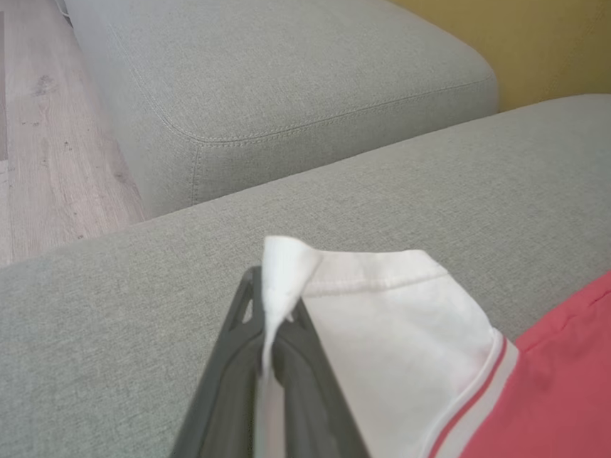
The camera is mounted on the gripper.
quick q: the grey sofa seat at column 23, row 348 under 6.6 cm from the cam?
no
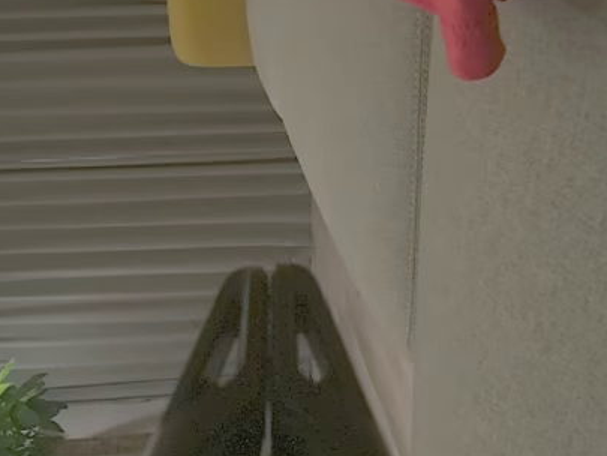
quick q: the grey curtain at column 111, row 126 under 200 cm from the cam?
no
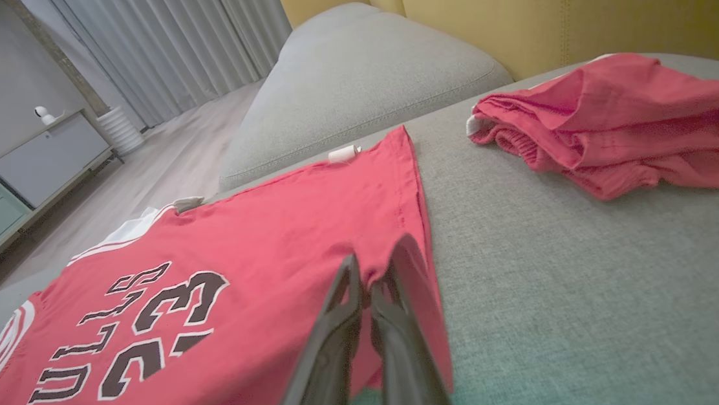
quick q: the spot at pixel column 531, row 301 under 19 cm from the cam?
yes
